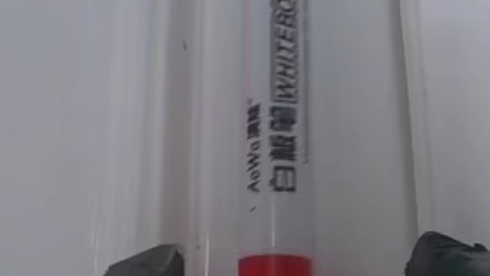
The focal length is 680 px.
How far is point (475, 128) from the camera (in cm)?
11.8
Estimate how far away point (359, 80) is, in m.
0.13
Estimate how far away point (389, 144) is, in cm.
12.2
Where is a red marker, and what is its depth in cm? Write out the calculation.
Position in the image: (275, 264)
Endpoints: (244, 131), (307, 131)
Apparent span = 307 - 244 = 63 px
Physical span ≈ 1.1 cm
Distance from the camera = focal length × physical span / apparent span = 680 × 1.1 / 63 = 11.9 cm
